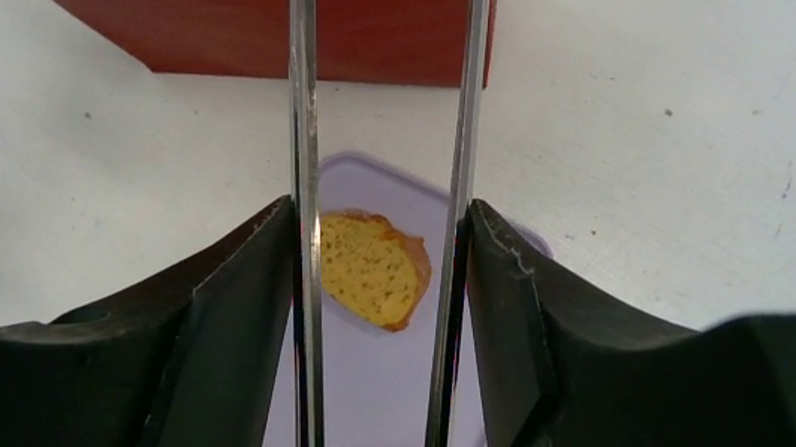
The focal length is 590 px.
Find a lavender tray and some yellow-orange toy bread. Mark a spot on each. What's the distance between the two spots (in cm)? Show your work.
Lavender tray: pixel (377, 371), depth ~ 46.9 cm
Yellow-orange toy bread: pixel (377, 269), depth ~ 46.9 cm
Difference across the image ~ 8.2 cm
Depth difference = 46.9 - 46.9 = 0.0 cm
Total distance = sqrt(difference across the image**2 + depth difference**2) = sqrt(8.2**2 + 0.0**2) = 8.2 cm
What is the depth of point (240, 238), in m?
0.113
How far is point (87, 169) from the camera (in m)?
0.538
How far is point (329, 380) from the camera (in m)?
0.469
